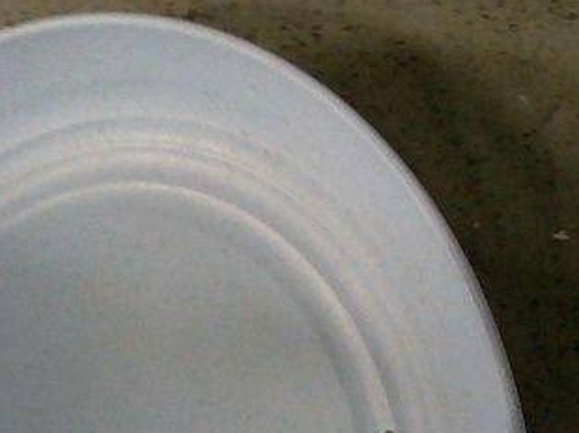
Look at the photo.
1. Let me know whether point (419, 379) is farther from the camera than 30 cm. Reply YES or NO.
NO
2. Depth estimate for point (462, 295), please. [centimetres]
12.1 cm
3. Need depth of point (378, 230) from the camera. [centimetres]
14.2 cm
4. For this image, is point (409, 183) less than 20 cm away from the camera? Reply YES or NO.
YES
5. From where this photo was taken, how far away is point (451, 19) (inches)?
7.6 in
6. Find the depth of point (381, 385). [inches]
5.7 in
